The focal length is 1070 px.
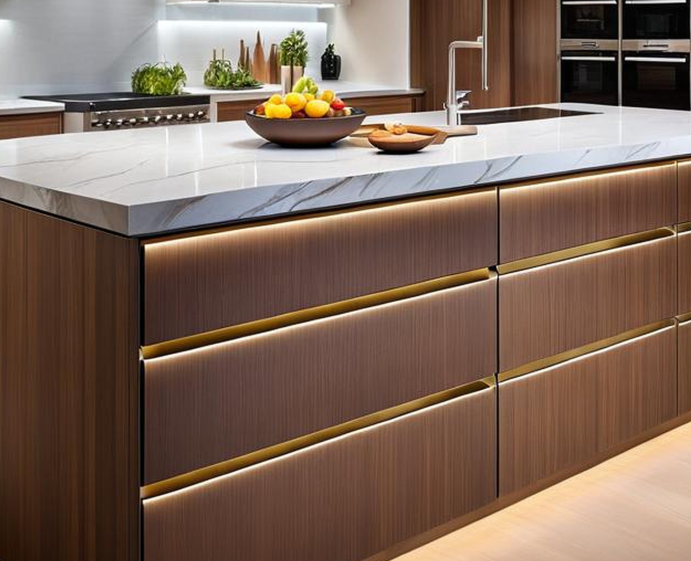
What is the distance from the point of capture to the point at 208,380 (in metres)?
2.19

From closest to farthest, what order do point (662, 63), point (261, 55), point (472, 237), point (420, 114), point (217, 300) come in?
point (217, 300) → point (472, 237) → point (420, 114) → point (662, 63) → point (261, 55)

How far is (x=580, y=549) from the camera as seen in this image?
2.77 metres

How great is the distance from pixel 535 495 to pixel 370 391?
874 millimetres

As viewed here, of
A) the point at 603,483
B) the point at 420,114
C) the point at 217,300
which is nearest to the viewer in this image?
the point at 217,300

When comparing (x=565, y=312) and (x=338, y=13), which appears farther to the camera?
(x=338, y=13)

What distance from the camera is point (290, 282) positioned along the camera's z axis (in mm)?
2305

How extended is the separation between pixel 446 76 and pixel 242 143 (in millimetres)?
4206

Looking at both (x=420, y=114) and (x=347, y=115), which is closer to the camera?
(x=347, y=115)

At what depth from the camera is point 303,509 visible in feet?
7.93

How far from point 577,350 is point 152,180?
140 centimetres

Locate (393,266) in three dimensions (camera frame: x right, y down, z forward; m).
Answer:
(0.11, -0.03, 2.51)

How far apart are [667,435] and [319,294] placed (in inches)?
68.9

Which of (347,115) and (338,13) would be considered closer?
(347,115)

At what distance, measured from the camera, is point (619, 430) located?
327cm

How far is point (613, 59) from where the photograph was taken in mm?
6451

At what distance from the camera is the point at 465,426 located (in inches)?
109

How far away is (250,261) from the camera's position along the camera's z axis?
2.22 m

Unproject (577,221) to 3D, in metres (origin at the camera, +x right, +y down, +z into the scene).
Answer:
(0.66, -0.17, 3.02)

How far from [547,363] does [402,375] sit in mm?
609

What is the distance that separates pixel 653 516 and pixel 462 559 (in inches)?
23.9

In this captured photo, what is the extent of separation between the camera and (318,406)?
2.41m

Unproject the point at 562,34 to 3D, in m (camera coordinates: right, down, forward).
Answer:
(1.38, -1.57, 6.71)
